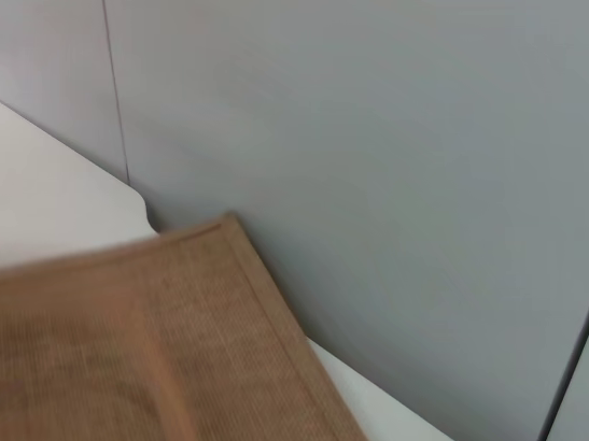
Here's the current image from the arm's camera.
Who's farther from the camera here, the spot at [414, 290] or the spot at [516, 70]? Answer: the spot at [414, 290]
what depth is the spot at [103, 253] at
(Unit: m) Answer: about 0.493 m
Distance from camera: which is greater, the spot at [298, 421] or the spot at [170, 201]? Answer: the spot at [170, 201]
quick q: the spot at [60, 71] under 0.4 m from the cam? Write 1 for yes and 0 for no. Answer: 0
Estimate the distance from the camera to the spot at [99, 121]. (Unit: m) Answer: about 0.586 m
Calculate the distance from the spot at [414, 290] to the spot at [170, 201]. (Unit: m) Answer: about 0.254 m
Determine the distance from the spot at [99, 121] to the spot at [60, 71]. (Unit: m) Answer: about 0.062 m
